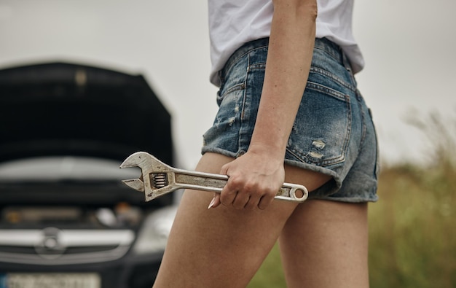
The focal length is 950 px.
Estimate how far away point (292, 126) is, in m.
1.49
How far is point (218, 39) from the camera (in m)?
1.60
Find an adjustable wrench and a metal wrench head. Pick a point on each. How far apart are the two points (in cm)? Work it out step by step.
Adjustable wrench: at (187, 179), depth ~ 145.7 cm
Metal wrench head: at (146, 174), depth ~ 146.9 cm
Difference across the image ~ 6.4 cm
Depth difference = 146.9 - 145.7 = 1.2 cm
Straight-line distance = sqrt(difference across the image**2 + depth difference**2) = sqrt(6.4**2 + 1.2**2) = 6.5 cm
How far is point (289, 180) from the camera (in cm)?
149.5
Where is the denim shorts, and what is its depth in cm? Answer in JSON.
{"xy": [314, 125], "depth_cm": 151.0}
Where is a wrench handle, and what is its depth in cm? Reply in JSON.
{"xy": [222, 179], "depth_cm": 143.9}
